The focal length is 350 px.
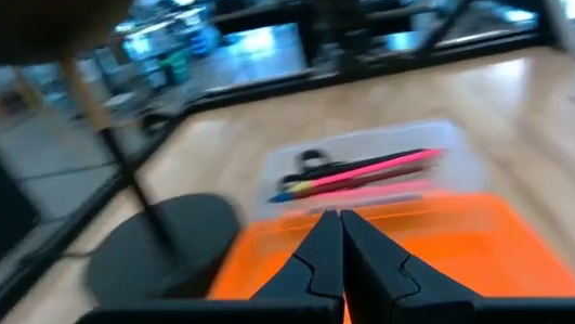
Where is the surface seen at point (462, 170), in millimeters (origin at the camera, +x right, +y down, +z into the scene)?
(185, 9, 360)

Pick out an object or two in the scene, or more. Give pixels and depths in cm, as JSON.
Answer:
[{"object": "box", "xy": [389, 147], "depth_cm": 38.8}]

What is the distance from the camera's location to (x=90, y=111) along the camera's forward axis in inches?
10.97

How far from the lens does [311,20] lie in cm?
109.2

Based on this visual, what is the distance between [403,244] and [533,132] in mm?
243

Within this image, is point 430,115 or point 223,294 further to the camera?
point 430,115

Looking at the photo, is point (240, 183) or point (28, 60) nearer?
point (28, 60)

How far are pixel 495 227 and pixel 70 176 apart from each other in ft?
10.377

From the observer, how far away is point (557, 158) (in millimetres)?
344

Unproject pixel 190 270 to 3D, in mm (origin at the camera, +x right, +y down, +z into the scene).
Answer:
(-82, 91, 299)

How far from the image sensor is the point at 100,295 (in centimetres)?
30.4

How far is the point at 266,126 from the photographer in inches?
24.22

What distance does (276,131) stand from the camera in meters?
0.580

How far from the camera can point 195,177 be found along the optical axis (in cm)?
50.7

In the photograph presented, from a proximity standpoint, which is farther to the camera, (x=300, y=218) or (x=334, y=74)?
(x=334, y=74)

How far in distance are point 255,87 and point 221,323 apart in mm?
783

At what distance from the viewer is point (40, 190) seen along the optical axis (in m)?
2.717

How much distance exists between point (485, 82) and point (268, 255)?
466mm
